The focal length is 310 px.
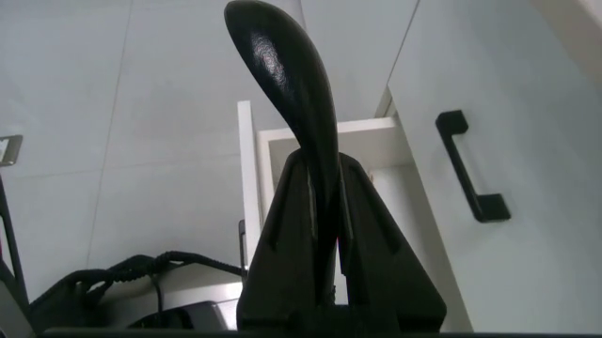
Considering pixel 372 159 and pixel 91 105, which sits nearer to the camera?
pixel 372 159

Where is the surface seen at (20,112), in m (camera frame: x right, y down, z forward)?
(-1.044, -0.205, 1.144)

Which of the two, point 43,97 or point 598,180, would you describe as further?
point 43,97

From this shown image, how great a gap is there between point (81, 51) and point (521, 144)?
1.565 metres

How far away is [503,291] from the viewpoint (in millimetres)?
245

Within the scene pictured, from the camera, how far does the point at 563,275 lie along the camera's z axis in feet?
0.620

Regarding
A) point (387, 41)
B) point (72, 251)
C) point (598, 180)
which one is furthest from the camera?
point (72, 251)

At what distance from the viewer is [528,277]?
8.58 inches

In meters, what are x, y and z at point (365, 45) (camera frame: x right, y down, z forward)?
(0.107, -0.198, 0.501)

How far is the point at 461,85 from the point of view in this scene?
26.6 centimetres

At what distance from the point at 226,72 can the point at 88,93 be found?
0.531m

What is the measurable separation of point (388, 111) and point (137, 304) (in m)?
0.609

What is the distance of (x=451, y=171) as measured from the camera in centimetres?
29.9

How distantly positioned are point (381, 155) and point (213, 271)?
43.0 centimetres

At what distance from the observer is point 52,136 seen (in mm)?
1091

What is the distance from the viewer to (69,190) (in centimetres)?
99.9

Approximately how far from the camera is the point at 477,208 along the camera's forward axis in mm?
237
